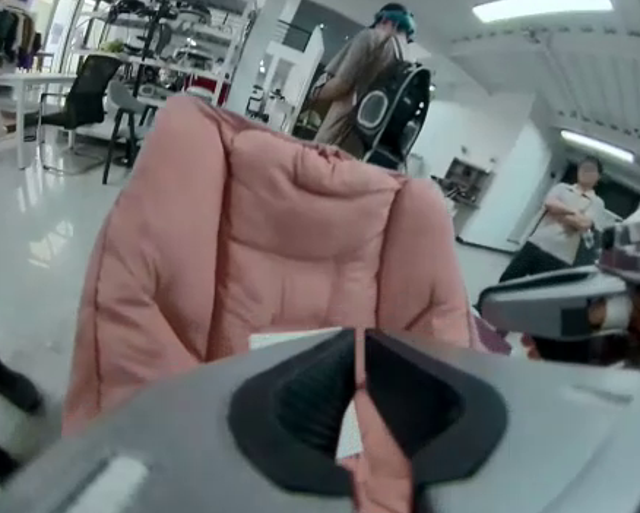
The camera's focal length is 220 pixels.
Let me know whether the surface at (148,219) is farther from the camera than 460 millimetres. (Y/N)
N
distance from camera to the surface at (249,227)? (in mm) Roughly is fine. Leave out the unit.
373
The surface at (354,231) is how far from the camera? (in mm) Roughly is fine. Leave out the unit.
446
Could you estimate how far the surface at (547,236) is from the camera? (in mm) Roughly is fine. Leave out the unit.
1056
